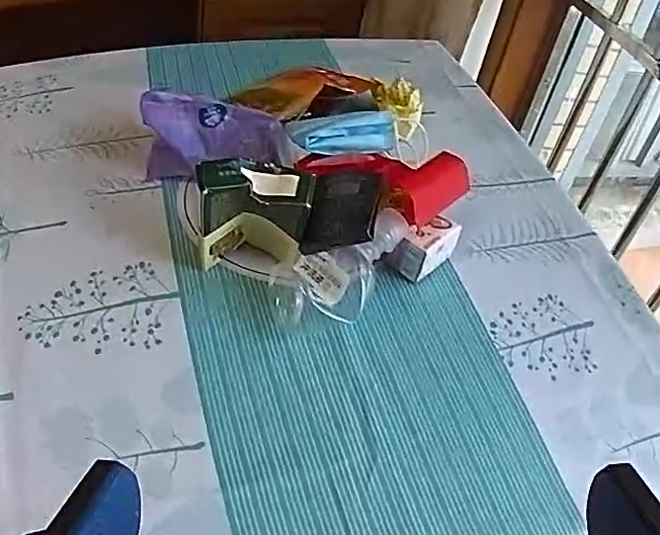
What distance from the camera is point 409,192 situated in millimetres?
459

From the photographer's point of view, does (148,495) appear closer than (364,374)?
Yes

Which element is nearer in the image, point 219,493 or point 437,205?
point 219,493

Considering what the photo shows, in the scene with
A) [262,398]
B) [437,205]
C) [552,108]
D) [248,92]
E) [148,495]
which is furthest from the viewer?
[552,108]

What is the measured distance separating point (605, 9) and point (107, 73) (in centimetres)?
79.0

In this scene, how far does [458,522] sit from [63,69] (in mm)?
635

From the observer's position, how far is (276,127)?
1.736 feet

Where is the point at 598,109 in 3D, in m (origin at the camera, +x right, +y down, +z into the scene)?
(0.466, -0.283, 0.998)

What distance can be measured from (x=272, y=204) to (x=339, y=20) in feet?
2.997

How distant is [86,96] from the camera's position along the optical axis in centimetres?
63.0

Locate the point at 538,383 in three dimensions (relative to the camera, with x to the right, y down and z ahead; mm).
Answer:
(160, 88, 454)

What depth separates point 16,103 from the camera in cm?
61.0

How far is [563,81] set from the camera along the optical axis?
1.046 metres

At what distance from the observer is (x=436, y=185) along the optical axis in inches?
18.90

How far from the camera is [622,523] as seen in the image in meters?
0.090

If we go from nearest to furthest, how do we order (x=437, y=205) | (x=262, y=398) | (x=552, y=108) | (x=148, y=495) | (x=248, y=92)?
(x=148, y=495), (x=262, y=398), (x=437, y=205), (x=248, y=92), (x=552, y=108)

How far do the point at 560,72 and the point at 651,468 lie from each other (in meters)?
0.834

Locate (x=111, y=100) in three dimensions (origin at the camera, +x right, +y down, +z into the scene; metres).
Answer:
(-0.236, -0.182, 0.630)

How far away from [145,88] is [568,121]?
0.758 meters

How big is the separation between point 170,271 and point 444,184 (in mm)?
227

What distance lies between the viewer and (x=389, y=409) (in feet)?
1.387

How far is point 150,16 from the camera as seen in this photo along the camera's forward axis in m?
1.106

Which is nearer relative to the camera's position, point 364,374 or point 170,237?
point 364,374
